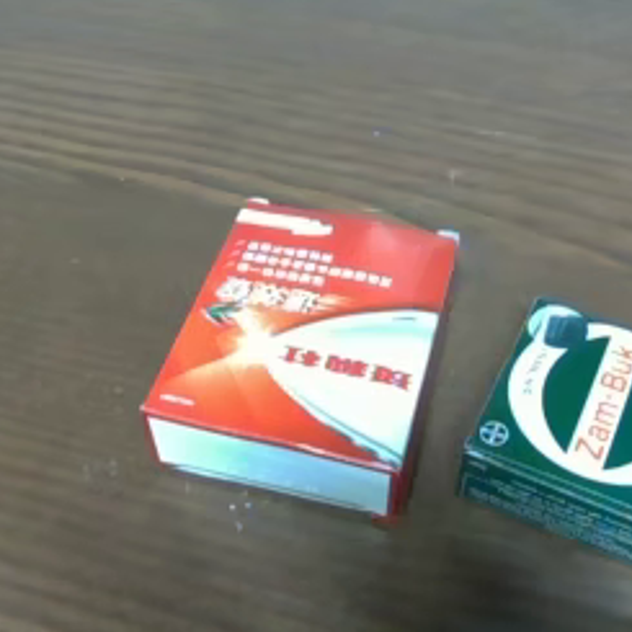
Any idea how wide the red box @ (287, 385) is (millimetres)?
69 millimetres
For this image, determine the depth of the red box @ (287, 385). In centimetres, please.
22.7 centimetres
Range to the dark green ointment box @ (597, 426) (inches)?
8.9 inches
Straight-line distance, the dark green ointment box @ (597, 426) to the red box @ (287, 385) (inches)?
3.3 inches
